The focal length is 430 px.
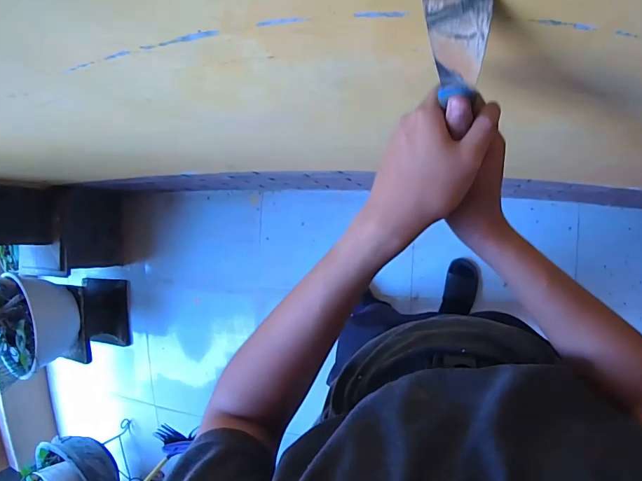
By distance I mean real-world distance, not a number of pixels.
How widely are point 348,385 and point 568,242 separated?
46.55 inches

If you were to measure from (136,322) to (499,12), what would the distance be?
199.2 cm

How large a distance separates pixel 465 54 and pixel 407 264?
123.1 cm

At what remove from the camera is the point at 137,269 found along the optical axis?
1877 millimetres

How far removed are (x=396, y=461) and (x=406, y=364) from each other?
16.5 centimetres

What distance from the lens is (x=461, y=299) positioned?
1.419 metres

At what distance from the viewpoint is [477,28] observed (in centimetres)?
26.5

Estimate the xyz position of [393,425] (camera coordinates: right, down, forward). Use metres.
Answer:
(0.050, 0.140, 0.303)

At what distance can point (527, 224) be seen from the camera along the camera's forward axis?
1.343 meters

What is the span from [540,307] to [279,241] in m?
1.333

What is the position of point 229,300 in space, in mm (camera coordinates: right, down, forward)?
(-384, 238, 1752)

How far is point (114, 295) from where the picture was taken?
180.4 centimetres

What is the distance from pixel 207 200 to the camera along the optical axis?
1.732 meters

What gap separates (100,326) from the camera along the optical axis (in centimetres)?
179.5

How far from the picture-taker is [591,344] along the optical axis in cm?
32.1

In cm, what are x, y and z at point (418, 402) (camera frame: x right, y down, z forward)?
(7.6, 13.4, 33.1)

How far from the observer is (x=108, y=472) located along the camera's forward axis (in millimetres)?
1689

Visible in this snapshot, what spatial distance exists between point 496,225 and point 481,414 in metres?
0.168
